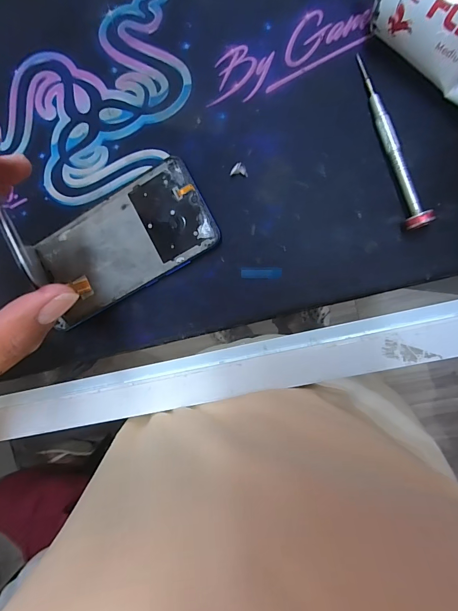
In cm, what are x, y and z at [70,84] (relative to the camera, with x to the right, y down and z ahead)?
(-12.3, -17.2, 26.8)

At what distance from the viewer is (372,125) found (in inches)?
9.24

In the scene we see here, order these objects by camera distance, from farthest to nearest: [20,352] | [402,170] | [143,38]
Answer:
[143,38], [402,170], [20,352]

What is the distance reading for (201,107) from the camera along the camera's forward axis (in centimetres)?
25.3

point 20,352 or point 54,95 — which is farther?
point 54,95

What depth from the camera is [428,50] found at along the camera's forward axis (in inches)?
8.00

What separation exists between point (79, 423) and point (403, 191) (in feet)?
1.002

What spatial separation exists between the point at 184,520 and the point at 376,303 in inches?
13.73

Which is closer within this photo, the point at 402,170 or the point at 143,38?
the point at 402,170

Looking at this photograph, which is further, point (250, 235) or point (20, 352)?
point (250, 235)

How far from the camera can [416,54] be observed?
208mm

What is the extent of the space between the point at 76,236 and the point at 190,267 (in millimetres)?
94

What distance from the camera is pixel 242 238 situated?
0.254 metres

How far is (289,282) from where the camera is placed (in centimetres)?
25.6

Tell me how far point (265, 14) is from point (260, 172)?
4.22 inches

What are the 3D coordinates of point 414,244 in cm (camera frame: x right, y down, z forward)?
(12.7, -4.2, 23.6)

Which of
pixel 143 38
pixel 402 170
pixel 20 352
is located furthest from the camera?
pixel 143 38

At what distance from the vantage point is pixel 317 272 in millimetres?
250

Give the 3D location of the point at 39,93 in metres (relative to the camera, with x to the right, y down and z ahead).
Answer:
(-0.149, -0.167, 0.270)

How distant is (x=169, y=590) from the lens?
5.49 inches

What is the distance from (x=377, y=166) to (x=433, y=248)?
0.221ft

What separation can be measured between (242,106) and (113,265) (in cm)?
15.2

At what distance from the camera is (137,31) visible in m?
0.255
